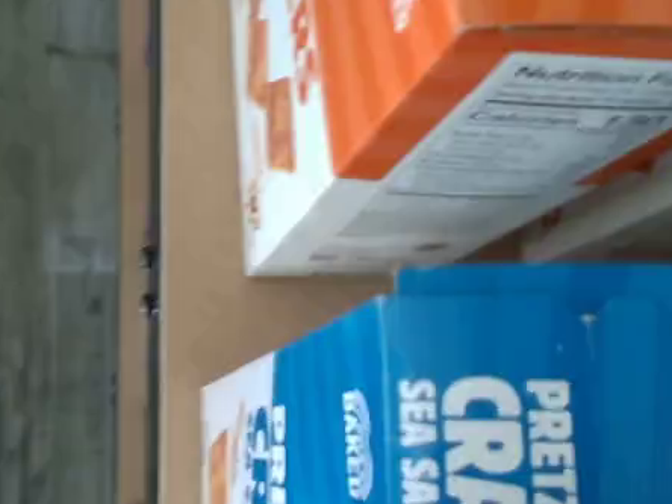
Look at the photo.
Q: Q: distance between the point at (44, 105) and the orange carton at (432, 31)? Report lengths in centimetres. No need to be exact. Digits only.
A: 99
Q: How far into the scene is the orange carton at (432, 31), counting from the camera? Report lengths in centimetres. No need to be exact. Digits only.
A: 15
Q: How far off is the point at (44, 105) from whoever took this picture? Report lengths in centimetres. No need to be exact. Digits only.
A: 107
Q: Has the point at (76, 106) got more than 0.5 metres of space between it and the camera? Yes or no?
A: Yes
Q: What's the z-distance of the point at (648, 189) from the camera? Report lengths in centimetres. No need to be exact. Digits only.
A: 28
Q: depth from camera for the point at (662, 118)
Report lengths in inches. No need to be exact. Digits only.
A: 7
